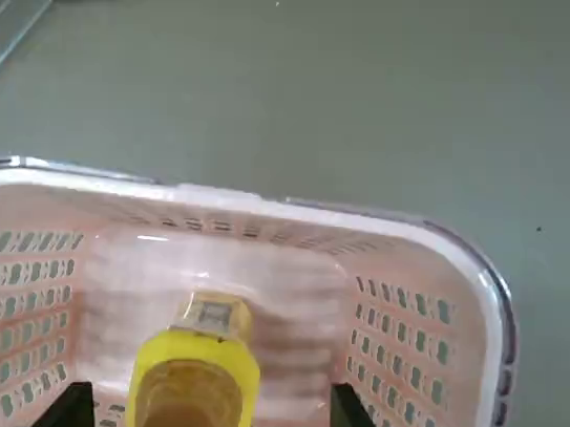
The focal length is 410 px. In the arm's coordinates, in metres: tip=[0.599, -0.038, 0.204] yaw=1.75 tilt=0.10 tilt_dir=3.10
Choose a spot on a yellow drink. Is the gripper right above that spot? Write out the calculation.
Yellow drink: at (193, 393)
Where the gripper would land: (216, 373)
Offset right in the image ≈ -0.009 m
Offset up in the image ≈ -0.005 m
Image right, in the arm's axes = (cos(yaw), sin(yaw)) = (cos(1.75), sin(1.75)) = (-0.178, 0.984)
Image up, in the arm's axes = (-sin(yaw), cos(yaw)) = (-0.984, -0.178)
Move = offset right · image right + offset up · image up = -0.009 · (-0.178, 0.984) + (-0.005) · (-0.984, -0.178) = (0.007, -0.008) m
Target = tip + move = (0.599, -0.038) + (0.007, -0.008) = (0.606, -0.046) m
Length of the move = √(0.007² + (-0.008)²) = 0.011 m
Lined up (within 0.02 m)? 0.011 < 0.02, so yes
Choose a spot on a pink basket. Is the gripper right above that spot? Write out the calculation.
Pink basket: at (423, 316)
Where the gripper would land: (216, 373)
Offset right in the image ≈ 0.117 m
Offset up in the image ≈ 0.013 m
Image right, in the arm's axes = (cos(yaw), sin(yaw)) = (cos(1.75), sin(1.75)) = (-0.178, 0.984)
Image up, in the arm's axes = (-sin(yaw), cos(yaw)) = (-0.984, -0.178)
Move = offset right · image right + offset up · image up = 0.117 · (-0.178, 0.984) + 0.013 · (-0.984, -0.178) = (-0.034, 0.113) m
Target = tip + move = (0.599, -0.038) + (-0.034, 0.113) = (0.565, 0.075) m
Length of the move = √((-0.034)² + 0.113²) = 0.118 m
Lined up (within 0.02 m)? 0.118 ≥ 0.02, so no
